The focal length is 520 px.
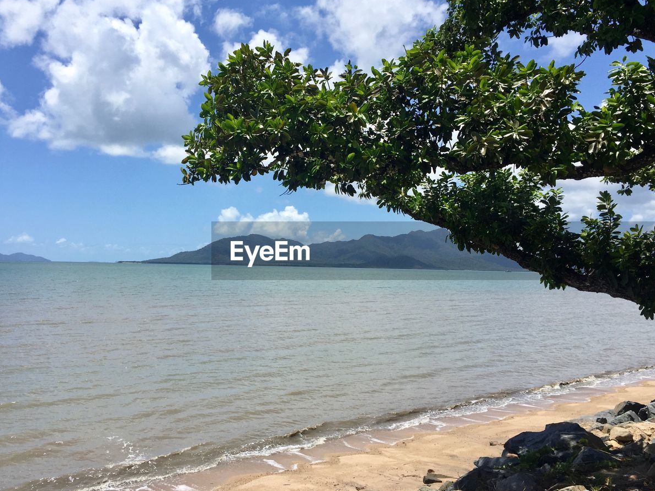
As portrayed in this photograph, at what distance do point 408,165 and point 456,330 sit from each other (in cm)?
2304

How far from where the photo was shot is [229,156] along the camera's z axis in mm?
5797

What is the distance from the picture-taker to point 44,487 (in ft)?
28.3

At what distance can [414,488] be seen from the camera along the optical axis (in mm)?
8258

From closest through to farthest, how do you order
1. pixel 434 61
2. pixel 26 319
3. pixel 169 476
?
pixel 434 61, pixel 169 476, pixel 26 319

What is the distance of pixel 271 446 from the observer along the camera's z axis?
1073 cm

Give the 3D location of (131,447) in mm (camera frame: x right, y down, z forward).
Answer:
(-3975, 4079, 10361)

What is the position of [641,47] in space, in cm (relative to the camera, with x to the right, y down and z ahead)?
(389, -246, 652)

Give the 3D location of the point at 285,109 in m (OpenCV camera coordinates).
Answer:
(-0.44, -1.43, 5.44)

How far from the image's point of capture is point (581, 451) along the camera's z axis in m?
6.59

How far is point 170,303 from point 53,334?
17.6 m

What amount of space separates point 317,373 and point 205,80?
12.2 metres

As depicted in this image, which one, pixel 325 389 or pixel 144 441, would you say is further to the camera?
pixel 325 389

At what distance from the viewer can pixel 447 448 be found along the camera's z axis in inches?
408

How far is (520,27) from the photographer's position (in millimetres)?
7695

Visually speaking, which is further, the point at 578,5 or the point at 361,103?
the point at 578,5

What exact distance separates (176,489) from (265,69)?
6920 mm

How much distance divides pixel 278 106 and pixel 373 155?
1228 millimetres

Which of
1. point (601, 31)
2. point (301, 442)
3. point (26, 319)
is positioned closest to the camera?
point (601, 31)

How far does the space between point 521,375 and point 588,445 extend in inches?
434

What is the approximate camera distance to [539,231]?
638 centimetres

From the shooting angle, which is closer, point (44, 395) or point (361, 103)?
point (361, 103)

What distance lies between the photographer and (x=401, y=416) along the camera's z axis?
1297 centimetres
